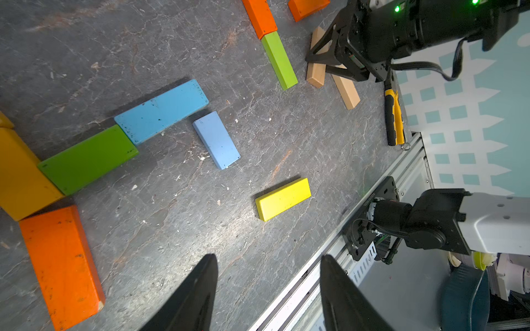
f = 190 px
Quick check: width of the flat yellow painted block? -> Approximately 3.2 cm
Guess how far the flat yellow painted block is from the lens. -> Approximately 26.0 cm
